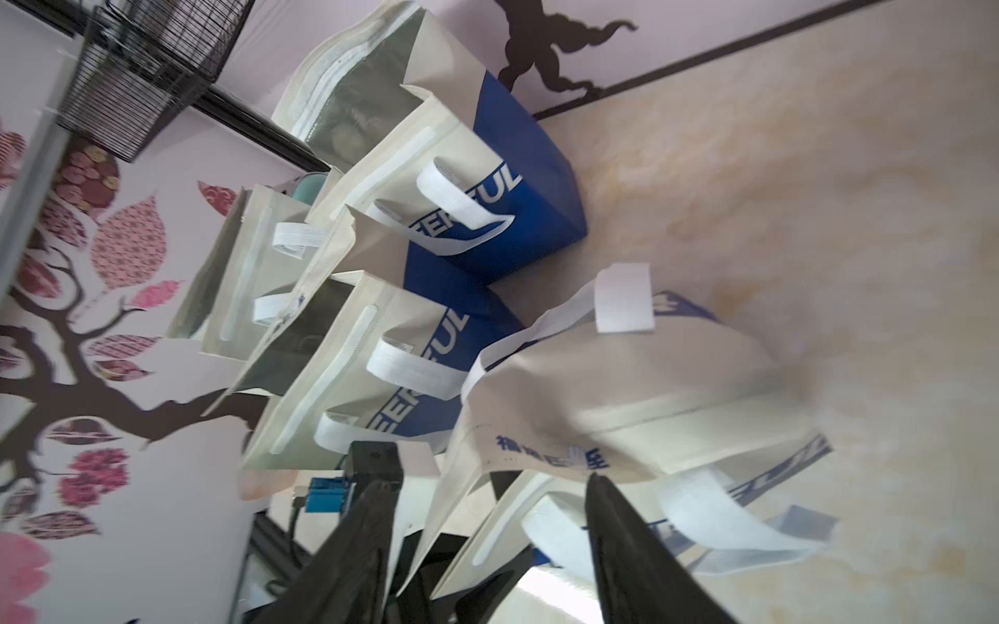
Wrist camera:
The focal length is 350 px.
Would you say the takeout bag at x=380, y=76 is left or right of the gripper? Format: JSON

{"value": "left"}

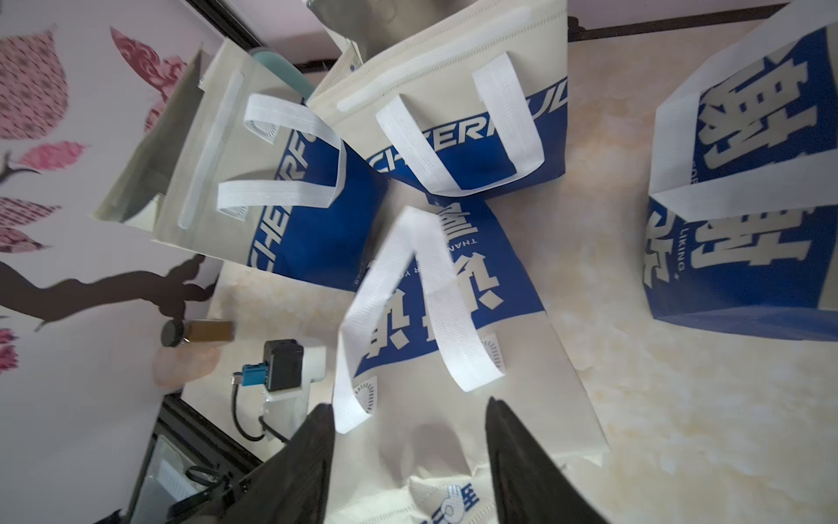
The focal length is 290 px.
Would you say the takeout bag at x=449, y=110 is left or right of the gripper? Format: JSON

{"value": "right"}

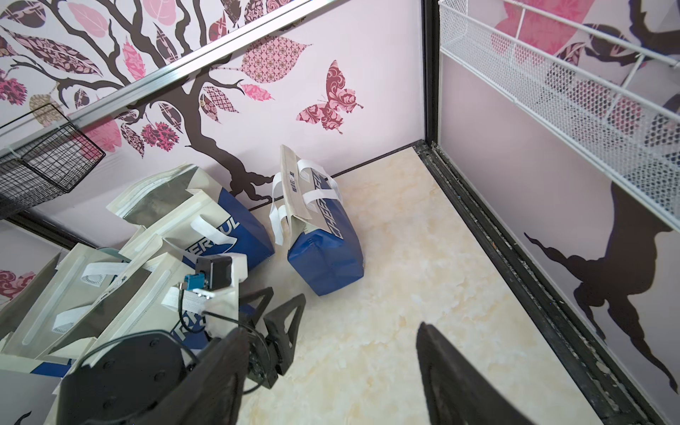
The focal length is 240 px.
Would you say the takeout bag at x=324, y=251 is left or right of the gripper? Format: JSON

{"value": "left"}

